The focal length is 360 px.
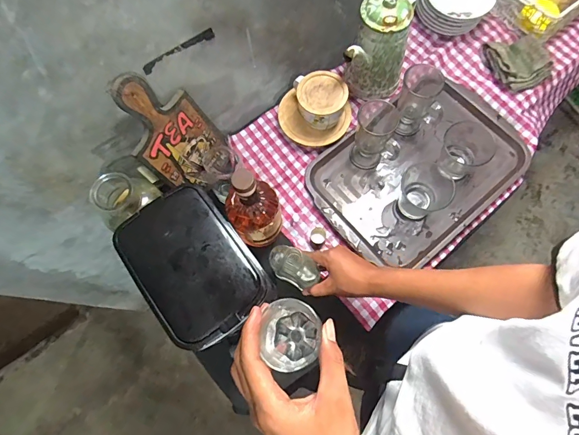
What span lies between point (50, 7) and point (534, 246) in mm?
1687

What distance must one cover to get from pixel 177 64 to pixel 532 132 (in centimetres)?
75.6

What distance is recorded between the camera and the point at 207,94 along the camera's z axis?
2.242ft

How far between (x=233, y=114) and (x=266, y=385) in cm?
61.6

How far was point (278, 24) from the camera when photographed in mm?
659

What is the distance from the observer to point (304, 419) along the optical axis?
0.274m

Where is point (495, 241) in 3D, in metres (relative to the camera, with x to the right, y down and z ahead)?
(0.864, 0.101, 1.484)

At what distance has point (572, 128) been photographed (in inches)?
62.92

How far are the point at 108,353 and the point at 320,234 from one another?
46.36 inches

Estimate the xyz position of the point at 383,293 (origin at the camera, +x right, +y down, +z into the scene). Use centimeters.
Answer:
(14.1, 11.3, 53.7)

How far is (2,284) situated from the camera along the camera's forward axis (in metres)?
0.766

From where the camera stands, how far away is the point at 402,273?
526 mm

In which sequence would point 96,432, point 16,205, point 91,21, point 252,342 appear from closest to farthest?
point 252,342, point 91,21, point 16,205, point 96,432

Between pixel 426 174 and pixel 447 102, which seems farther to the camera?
pixel 447 102

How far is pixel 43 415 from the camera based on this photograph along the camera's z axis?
1.413 metres

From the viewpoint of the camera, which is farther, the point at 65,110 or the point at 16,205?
the point at 16,205

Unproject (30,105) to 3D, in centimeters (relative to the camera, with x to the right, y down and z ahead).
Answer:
(-34.2, -14.8, 48.9)

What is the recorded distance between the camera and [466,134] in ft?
2.529

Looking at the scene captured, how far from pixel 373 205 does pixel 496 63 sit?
42.1 centimetres

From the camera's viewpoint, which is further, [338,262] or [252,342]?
[338,262]

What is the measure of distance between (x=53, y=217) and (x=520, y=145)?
0.970m

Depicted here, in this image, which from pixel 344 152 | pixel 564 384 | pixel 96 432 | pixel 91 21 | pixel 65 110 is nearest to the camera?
pixel 564 384

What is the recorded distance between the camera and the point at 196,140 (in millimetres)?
690
